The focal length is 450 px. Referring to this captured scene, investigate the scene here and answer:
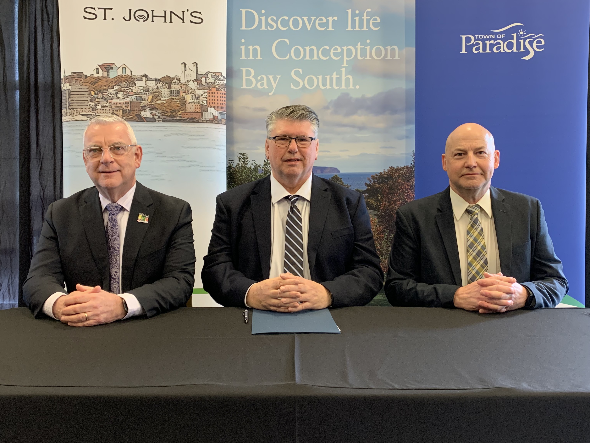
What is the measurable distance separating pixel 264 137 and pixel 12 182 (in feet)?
5.98

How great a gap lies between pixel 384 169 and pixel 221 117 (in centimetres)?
128

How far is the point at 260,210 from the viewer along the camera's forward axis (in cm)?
203

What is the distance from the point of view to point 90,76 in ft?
9.63

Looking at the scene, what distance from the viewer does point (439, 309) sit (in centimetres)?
156

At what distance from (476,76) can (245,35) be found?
1588 mm

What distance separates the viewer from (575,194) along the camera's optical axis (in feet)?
9.00

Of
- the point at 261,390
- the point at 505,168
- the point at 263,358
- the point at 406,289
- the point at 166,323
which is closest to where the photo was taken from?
the point at 261,390

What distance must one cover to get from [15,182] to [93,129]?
1737mm

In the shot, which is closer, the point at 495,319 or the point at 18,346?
the point at 18,346

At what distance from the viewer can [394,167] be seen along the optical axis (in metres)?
3.44

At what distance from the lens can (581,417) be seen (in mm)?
910

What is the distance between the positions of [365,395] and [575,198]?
8.07ft

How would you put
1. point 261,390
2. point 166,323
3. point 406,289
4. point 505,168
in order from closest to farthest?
point 261,390 < point 166,323 < point 406,289 < point 505,168

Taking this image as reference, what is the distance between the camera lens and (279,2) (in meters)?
3.17

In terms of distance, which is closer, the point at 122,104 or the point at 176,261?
the point at 176,261

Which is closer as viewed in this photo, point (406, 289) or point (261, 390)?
point (261, 390)

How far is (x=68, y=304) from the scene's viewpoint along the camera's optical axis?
141 cm

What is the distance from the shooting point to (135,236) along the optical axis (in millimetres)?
1872

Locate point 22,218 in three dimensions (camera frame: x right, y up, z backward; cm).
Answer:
(-192, 2, -319)

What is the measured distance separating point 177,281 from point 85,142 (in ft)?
2.45

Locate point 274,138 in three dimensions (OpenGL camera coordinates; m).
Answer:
(-0.09, 0.38, -2.03)

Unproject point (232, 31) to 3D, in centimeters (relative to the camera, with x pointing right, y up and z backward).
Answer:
(-44, 135, -320)
